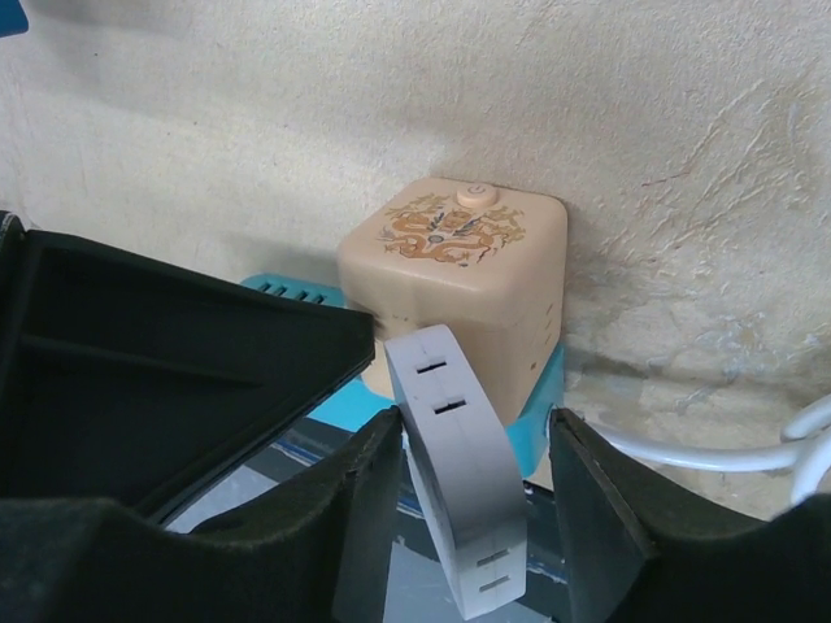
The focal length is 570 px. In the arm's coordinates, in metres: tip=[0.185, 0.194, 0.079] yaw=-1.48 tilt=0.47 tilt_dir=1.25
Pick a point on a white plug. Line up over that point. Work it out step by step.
White plug: pixel (468, 483)
Spot straight below the gripper: (497, 387)
Offset right in the image ≈ 0.012 m, after correcting for the viewing angle (in raw pixels, the point is left of the landing spot)
Offset up in the image ≈ 0.013 m, after correcting for the viewing angle (in raw pixels, the point is below the landing spot)
Image right, in the arm's axes = (cos(yaw), sin(yaw)) = (cos(-1.48), sin(-1.48)) = (0.091, -0.996)
Image up, in the arm's axes = (-sin(yaw), cos(yaw)) = (0.996, 0.091)
Move = offset right × image right + offset up × image up = 0.012 × (0.091, -0.996) + 0.013 × (0.996, 0.091) = (0.014, -0.011) m
Goal = tip + move = (0.185, 0.194) + (0.014, -0.011) = (0.199, 0.183) m
Distance to move = √(0.014² + (-0.011)²) = 0.018 m
Lined up already (within 0.02 m)? 0.018 < 0.02, so yes
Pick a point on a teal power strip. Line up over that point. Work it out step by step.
Teal power strip: pixel (353, 405)
Spot straight below the gripper: (497, 387)
Offset right in the image ≈ -0.064 m
Offset up in the image ≈ -0.045 m
Image right, in the arm's axes = (cos(yaw), sin(yaw)) = (cos(-1.48), sin(-1.48)) = (0.091, -0.996)
Image up, in the arm's axes = (-sin(yaw), cos(yaw)) = (0.996, 0.091)
Move = offset right × image right + offset up × image up = -0.064 × (0.091, -0.996) + (-0.045) × (0.996, 0.091) = (-0.051, 0.060) m
Goal = tip + move = (0.185, 0.194) + (-0.051, 0.060) = (0.134, 0.254) m
Distance to move = √((-0.051)² + 0.060²) = 0.079 m
Lined up already (within 0.02 m)? 0.079 ≥ 0.02, so no
